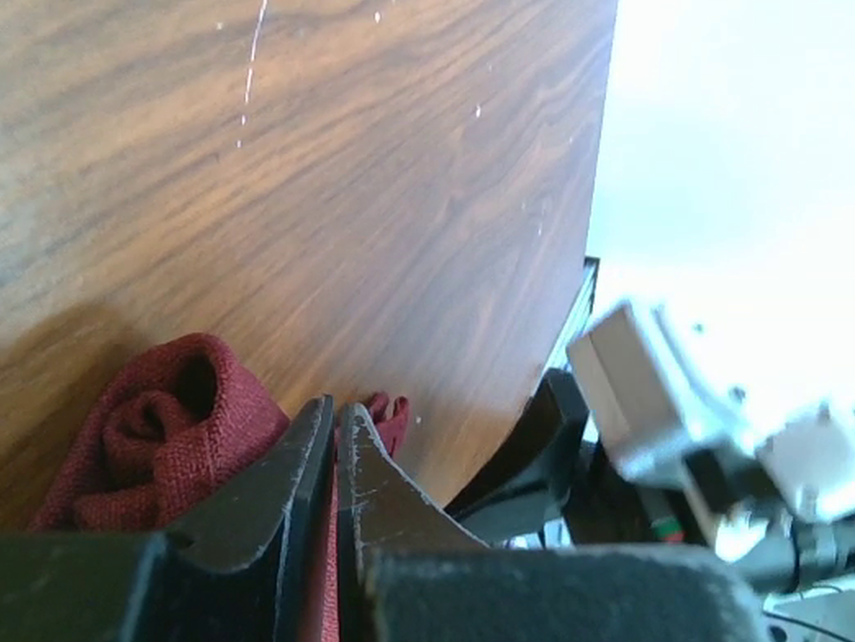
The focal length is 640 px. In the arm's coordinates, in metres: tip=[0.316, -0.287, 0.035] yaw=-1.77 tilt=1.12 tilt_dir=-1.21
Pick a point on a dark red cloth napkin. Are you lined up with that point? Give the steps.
Dark red cloth napkin: pixel (184, 418)
Where the gripper would land if lowered straight down: (237, 386)
Gap right in the image ~ -0.039 m
Gap up in the image ~ 0.016 m, ignoring height (the point only appears below the landing spot because of the viewpoint)
Image right, in the arm's axes = (cos(yaw), sin(yaw)) = (cos(-1.77), sin(-1.77)) = (-0.198, -0.980)
Image up, in the arm's axes = (-sin(yaw), cos(yaw)) = (0.980, -0.198)
Move = gap right * image right + gap up * image up = -0.039 * (-0.198, -0.980) + 0.016 * (0.980, -0.198) = (0.023, 0.035) m
New position = tip + move = (0.316, -0.287) + (0.023, 0.035) = (0.339, -0.252) m
Distance to move = sqrt(0.023**2 + 0.035**2) = 0.042 m
Lined up (within 0.02 m)? 0.042 >= 0.02, so no
